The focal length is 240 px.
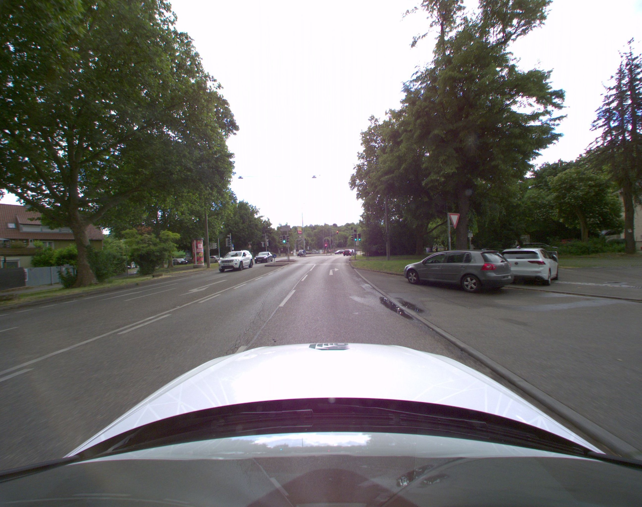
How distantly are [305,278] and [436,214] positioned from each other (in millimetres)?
11458

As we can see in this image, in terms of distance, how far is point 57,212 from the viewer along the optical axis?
18809mm

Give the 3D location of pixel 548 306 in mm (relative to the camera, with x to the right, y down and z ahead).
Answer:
(5639, 1349, 6072)

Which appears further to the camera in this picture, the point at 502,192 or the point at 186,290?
the point at 502,192

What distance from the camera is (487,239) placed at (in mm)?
29015

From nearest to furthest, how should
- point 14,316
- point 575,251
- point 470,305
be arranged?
1. point 470,305
2. point 14,316
3. point 575,251

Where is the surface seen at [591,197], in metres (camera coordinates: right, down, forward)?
(25.20, -5.13, 22.79)

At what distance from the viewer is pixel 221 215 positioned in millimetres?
40317

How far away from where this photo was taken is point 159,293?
33.3ft

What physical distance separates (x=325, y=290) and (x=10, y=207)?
197 feet

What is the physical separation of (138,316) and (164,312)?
0.56 meters

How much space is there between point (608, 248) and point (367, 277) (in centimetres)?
2273

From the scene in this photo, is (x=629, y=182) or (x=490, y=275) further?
(x=629, y=182)

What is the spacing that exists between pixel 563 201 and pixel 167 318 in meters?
32.5

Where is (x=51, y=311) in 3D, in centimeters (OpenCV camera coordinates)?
(-885, 188, 776)

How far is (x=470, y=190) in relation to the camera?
16593 millimetres

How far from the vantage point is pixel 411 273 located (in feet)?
34.8

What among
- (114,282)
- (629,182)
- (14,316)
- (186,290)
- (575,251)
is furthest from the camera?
(575,251)

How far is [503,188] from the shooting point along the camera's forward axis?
1809 centimetres

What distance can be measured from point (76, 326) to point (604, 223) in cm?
3743

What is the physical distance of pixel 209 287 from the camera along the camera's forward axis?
11045mm

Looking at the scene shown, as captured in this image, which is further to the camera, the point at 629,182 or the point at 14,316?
the point at 629,182

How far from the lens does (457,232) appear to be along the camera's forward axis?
665 inches
